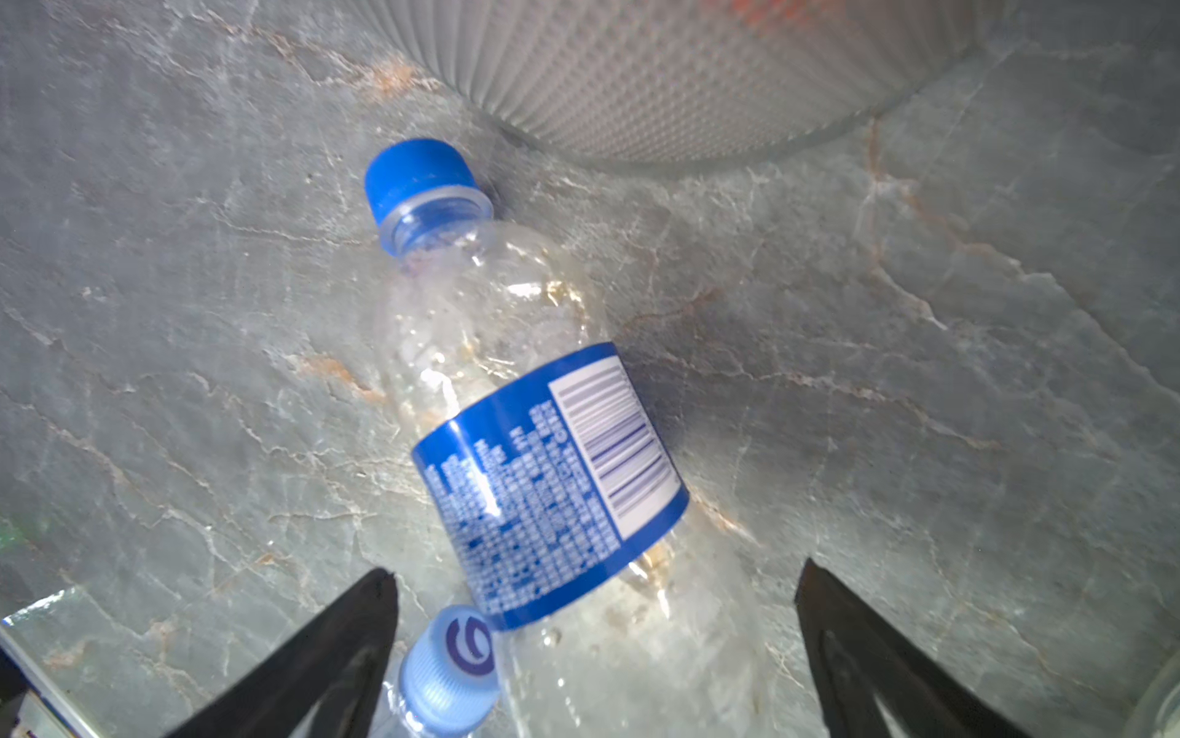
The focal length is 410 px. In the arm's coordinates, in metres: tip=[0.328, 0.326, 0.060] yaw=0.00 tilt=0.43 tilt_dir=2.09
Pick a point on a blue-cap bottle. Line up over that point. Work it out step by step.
Blue-cap bottle: pixel (542, 459)
Where the gripper would land: (591, 592)
Error right in the image ≈ -0.008 m
Error up in the image ≈ 0.031 m
Image right, in the arm's axes = (cos(yaw), sin(yaw)) = (cos(0.00), sin(0.00)) = (1.000, 0.000)
Image up, in the arm's axes = (-sin(yaw), cos(yaw)) = (0.000, 1.000)
Move = error right × image right + error up × image up = -0.008 × (1.000, 0.000) + 0.031 × (0.000, 1.000) = (-0.008, 0.031) m
New position = tip + move = (0.328, 0.326) + (-0.008, 0.031) = (0.320, 0.357) m
Length of the move = √((-0.008)² + 0.031²) = 0.032 m
Lined up before moving (within 0.02 m)? 0.032 ≥ 0.02, so no
